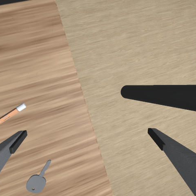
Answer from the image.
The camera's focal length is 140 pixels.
1. depth from camera for the key at (37,181)
A rough figure will do.
approx. 222mm
2. depth from camera for pixel (152,150)
A rough figure will do.
approx. 1084mm
3. depth from camera for pixel (40,62)
A rough figure will do.
approx. 211mm
4. depth from camera for pixel (62,180)
A rough figure will do.
approx. 236mm
5. depth from camera for pixel (115,163)
A rough figure will do.
approx. 1006mm
